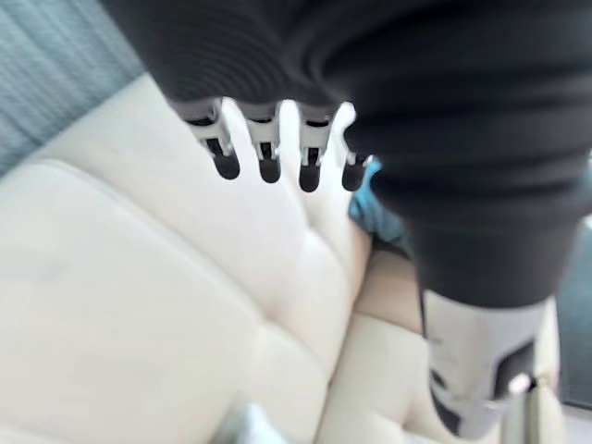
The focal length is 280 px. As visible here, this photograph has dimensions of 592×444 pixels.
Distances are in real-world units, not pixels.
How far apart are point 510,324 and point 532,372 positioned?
0.079 ft

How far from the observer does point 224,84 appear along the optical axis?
74 millimetres

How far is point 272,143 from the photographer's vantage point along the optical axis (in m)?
0.150

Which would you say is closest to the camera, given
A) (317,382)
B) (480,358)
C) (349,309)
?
(480,358)

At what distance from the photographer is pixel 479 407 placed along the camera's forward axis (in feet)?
0.256

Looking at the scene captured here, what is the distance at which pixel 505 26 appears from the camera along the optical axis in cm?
3.5

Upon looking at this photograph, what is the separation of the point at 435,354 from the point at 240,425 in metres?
0.392

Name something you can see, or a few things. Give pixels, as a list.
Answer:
- teal cushion (370, 203)

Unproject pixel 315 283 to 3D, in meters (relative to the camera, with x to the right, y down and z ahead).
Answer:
(0.023, 0.102, 0.535)

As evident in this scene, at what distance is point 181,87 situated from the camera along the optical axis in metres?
0.079

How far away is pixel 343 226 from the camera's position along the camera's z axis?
63.6 cm

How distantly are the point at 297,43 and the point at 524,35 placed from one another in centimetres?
3.5

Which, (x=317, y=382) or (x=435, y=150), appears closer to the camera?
(x=435, y=150)

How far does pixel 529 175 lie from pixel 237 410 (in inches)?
16.63

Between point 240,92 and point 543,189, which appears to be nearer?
point 543,189

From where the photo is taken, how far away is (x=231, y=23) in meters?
0.052

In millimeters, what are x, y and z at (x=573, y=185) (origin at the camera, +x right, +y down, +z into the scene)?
(43, -7, 44)

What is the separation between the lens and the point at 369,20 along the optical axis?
4.2cm
